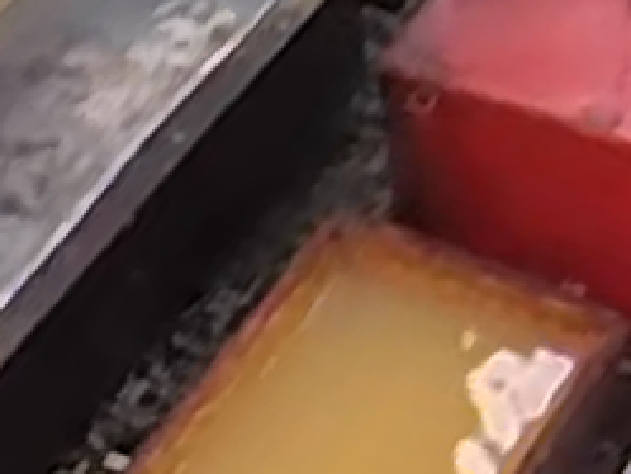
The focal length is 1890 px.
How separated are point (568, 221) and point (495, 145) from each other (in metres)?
0.041

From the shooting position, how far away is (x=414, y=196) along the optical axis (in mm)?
771

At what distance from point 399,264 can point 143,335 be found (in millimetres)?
121

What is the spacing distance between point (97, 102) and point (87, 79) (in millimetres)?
14

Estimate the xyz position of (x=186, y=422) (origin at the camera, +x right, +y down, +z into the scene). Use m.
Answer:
(-0.046, 0.067, 0.687)

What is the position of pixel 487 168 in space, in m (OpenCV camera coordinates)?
(0.067, -0.027, 0.733)

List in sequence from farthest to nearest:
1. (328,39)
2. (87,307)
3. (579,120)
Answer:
1. (328,39)
2. (87,307)
3. (579,120)

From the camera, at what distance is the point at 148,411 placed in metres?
0.771

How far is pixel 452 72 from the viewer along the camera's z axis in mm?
724

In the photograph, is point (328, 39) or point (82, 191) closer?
point (82, 191)

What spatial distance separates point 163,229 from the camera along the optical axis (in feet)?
2.628

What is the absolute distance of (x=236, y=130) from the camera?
831mm

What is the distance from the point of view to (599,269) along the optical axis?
2.408ft

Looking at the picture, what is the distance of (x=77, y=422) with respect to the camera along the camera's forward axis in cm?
77.3

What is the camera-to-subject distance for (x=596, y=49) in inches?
28.12

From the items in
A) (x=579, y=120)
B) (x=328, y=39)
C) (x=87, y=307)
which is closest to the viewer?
(x=579, y=120)

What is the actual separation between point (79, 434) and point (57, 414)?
0.49 inches

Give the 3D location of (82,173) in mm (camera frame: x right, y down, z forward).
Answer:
(-91, -25, 753)

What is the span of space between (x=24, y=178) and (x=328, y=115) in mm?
165

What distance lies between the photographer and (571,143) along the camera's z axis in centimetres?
69.8

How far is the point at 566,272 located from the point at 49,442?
218mm
